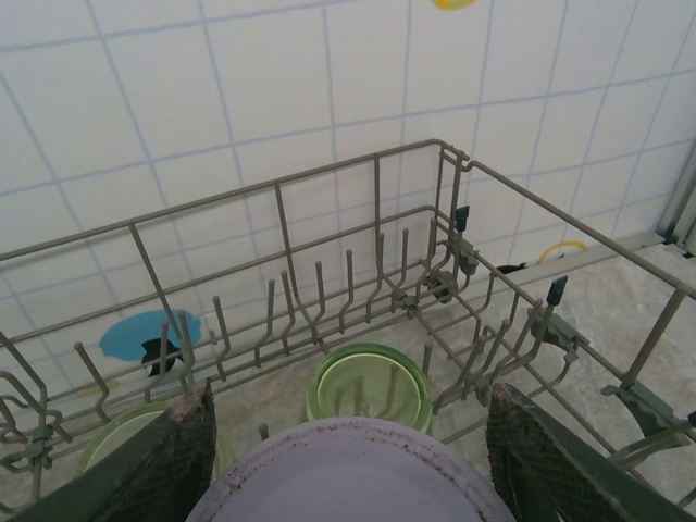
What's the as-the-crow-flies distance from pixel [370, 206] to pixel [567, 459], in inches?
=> Roughly 13.5 in.
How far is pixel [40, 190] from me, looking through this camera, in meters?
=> 0.297 m, roughly.
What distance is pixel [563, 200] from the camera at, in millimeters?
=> Looks like 474 mm.
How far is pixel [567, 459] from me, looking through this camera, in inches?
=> 2.5 in from the camera.
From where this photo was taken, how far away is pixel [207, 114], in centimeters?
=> Maybe 30.5 cm.
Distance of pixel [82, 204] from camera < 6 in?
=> nope
